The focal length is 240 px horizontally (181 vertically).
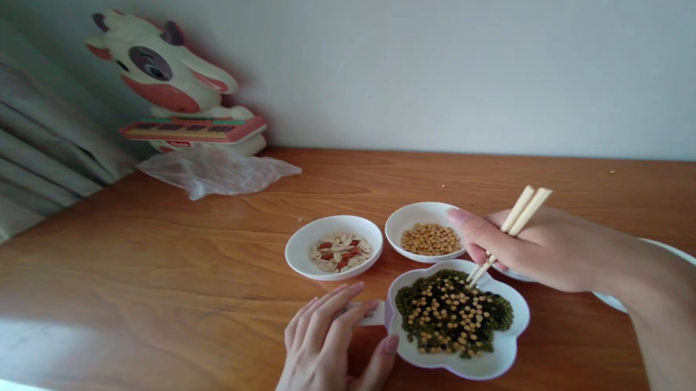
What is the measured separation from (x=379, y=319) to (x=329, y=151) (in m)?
0.482

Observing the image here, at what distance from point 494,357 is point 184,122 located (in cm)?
76.3

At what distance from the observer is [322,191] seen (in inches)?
19.55

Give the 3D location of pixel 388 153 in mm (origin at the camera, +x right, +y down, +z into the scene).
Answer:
(92, -125, 561)

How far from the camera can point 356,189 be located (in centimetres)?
48.2

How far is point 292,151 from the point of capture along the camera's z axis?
629 millimetres

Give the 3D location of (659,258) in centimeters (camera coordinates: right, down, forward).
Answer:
(16.8, 4.4, 9.2)

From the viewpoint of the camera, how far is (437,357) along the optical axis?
204 mm

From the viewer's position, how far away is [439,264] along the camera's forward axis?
0.863ft

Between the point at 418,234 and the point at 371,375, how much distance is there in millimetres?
214

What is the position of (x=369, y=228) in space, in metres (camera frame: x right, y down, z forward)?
(0.030, 0.058, 0.327)

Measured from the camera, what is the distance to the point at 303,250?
0.332 metres

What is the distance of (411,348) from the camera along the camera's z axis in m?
0.217

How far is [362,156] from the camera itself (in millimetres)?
563

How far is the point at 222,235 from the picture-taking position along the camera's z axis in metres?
0.439

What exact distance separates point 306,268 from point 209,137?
43.0cm

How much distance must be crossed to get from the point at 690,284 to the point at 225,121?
2.350 ft
